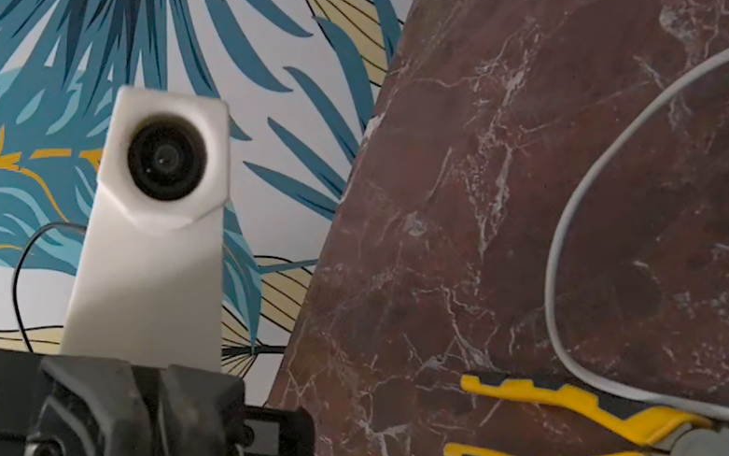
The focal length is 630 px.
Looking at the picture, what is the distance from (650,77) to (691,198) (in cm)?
7.4

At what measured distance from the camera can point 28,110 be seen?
0.556 m

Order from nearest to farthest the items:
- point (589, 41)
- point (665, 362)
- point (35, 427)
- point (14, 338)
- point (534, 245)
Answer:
point (35, 427) → point (665, 362) → point (534, 245) → point (589, 41) → point (14, 338)

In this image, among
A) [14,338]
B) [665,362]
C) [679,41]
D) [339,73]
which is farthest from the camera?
[339,73]

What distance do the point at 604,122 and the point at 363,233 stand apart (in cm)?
22.5

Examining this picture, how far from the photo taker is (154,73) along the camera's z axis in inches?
24.06

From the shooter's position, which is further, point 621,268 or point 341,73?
point 341,73

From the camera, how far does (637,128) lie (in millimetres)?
379

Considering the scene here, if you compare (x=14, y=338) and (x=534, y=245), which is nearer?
(x=534, y=245)

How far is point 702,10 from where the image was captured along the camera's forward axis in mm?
378

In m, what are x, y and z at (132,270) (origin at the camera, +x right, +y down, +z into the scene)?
(-0.062, 0.010, 0.163)

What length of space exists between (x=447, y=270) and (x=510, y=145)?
8.1cm

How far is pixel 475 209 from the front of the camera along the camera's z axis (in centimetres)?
46.3

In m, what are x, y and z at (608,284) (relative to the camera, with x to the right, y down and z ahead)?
(0.108, 0.028, 0.354)

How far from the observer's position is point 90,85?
58.2 cm

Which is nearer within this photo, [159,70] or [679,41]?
[679,41]

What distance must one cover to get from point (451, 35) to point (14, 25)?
1.252 feet

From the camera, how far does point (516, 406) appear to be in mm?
367

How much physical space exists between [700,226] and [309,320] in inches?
13.49

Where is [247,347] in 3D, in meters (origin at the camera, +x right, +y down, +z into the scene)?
(-0.125, 0.119, 0.677)

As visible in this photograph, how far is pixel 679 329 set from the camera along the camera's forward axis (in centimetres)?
31.6

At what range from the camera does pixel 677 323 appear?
0.318 meters

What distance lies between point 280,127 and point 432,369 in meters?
0.328
